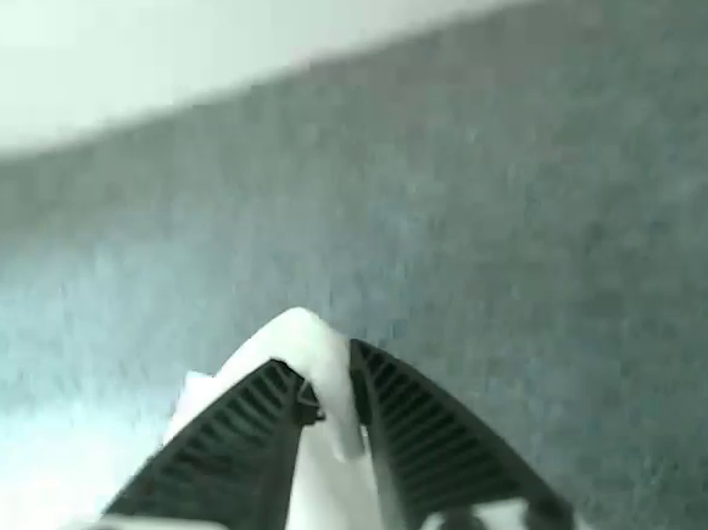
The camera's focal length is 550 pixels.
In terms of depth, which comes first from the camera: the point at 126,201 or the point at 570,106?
point at 570,106
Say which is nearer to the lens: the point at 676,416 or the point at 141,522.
point at 141,522
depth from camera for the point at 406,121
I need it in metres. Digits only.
0.388
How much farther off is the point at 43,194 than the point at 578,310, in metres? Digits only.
0.155
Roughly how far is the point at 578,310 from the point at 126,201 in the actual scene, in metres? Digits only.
0.342
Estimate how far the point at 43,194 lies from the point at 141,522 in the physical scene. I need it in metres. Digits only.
0.465
